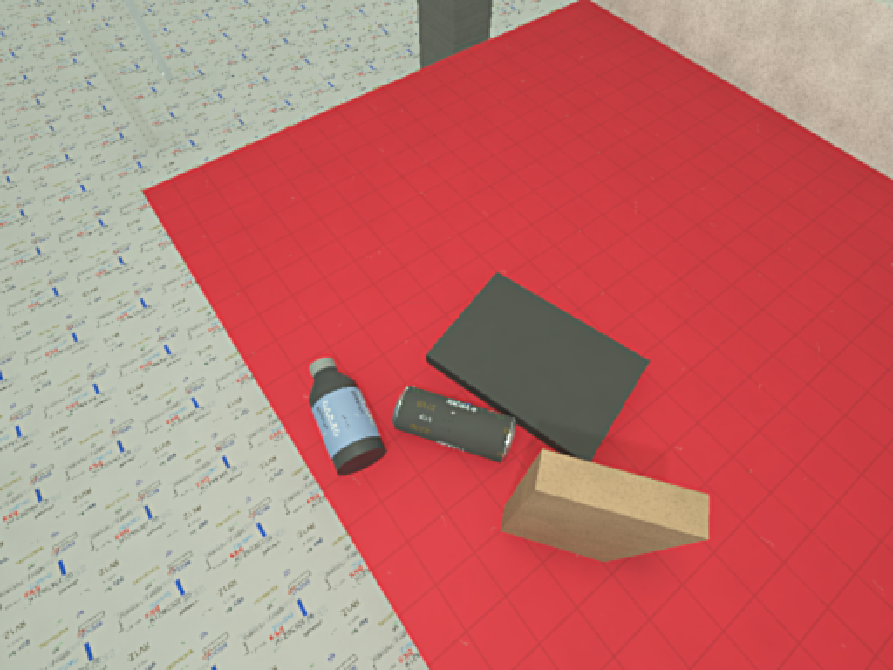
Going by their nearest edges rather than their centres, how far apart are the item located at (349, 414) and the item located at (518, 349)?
9 centimetres
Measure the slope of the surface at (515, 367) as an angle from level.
0°
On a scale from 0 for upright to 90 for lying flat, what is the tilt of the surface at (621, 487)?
90°
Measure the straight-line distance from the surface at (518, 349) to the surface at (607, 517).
29 centimetres
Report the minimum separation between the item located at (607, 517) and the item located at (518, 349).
6 centimetres
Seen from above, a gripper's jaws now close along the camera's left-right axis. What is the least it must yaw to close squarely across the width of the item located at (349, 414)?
27°
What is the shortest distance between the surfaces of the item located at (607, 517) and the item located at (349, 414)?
14 centimetres
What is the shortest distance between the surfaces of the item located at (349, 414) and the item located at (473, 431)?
2 centimetres
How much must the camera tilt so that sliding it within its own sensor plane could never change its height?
29°
